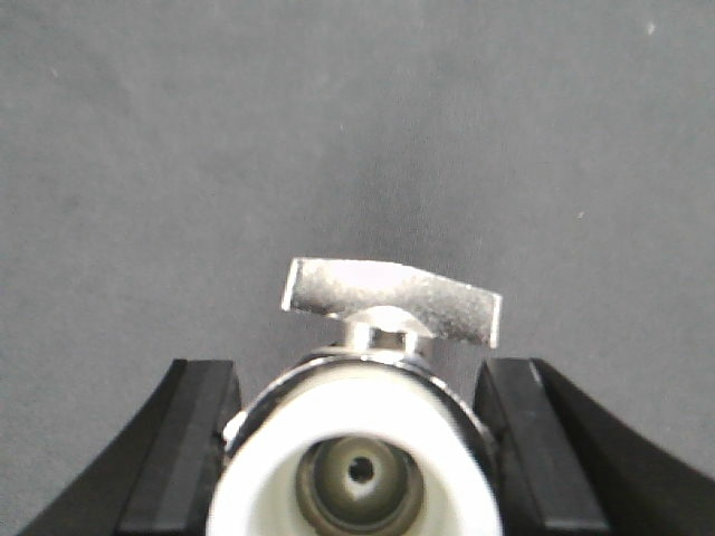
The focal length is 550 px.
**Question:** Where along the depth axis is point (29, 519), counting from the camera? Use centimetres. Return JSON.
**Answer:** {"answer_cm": 38.1}

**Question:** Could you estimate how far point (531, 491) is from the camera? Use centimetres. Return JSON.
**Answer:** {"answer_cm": 8.1}

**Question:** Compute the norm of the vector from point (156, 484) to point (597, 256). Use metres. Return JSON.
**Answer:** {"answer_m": 0.484}

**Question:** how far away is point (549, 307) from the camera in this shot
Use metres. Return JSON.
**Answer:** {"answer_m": 0.475}

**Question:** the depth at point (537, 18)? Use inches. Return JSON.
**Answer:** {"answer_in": 19.0}

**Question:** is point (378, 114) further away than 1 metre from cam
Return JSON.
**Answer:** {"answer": false}

